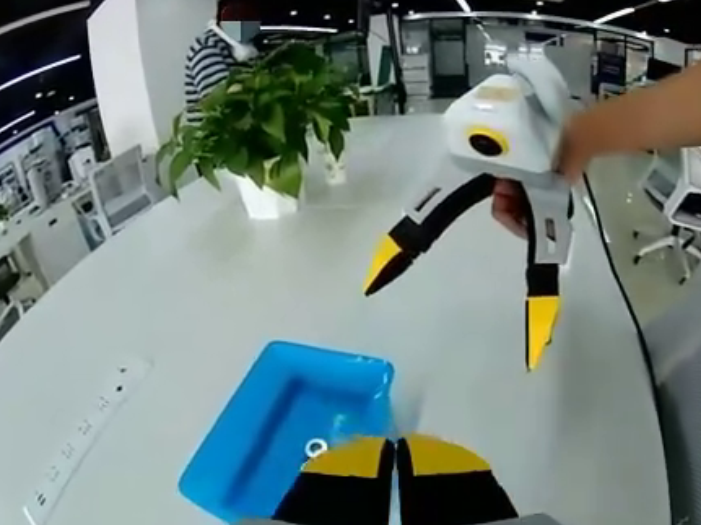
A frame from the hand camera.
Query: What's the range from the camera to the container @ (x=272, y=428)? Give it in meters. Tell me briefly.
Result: The camera is 0.283 metres from the container @ (x=272, y=428).
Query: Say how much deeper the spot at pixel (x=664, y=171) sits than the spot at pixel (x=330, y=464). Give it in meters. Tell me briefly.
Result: By about 1.173 metres.
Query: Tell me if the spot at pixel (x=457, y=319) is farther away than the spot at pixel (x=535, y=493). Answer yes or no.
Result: Yes.
